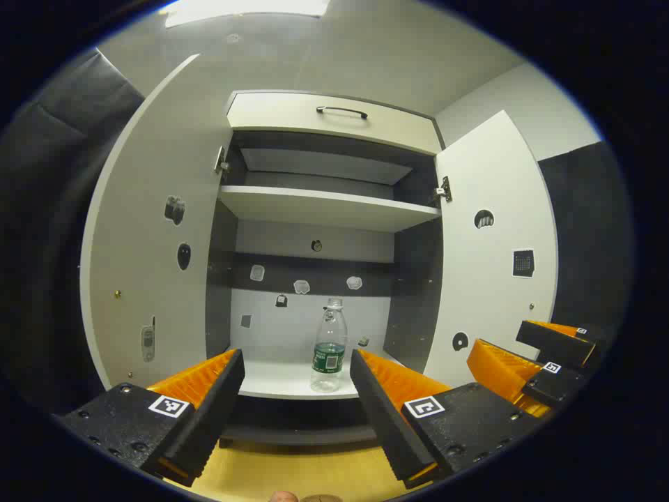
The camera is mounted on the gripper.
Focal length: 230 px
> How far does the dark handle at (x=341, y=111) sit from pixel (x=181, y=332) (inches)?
21.6
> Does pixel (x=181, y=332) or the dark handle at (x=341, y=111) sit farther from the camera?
dark handle at (x=341, y=111)
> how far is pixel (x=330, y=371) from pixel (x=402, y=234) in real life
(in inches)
17.9
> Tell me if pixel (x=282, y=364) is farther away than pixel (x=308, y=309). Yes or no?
no
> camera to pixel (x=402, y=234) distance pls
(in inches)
24.8
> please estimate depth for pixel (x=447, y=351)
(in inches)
13.4
